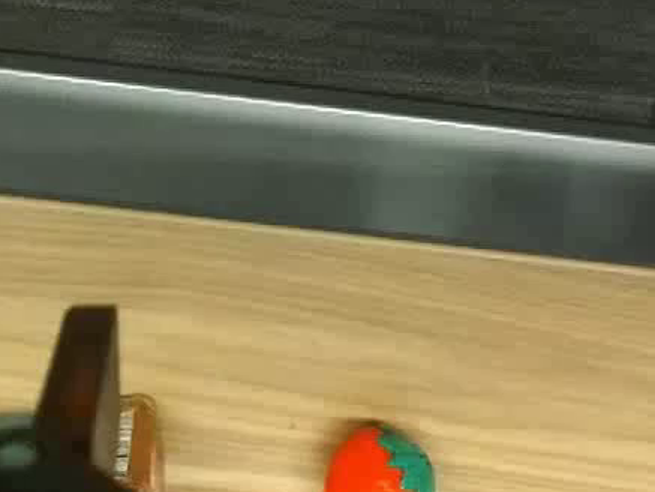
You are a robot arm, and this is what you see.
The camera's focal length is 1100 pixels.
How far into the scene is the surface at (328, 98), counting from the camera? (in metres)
1.38 m
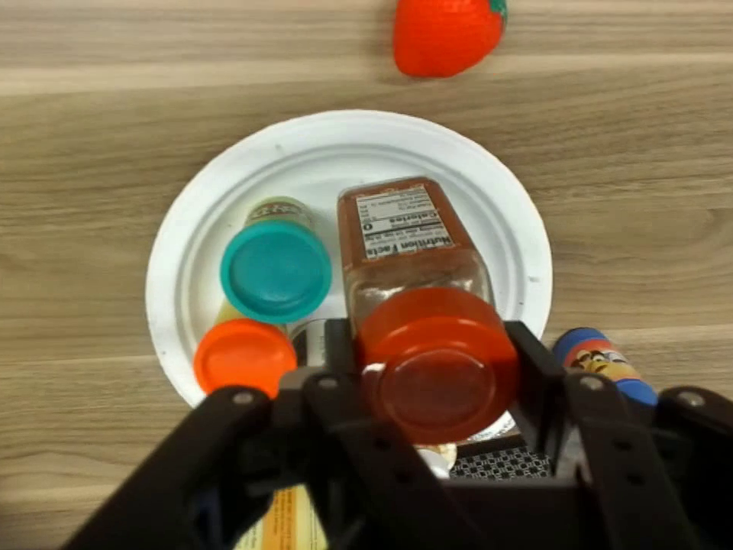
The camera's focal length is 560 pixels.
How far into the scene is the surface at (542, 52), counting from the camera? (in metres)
0.27 m
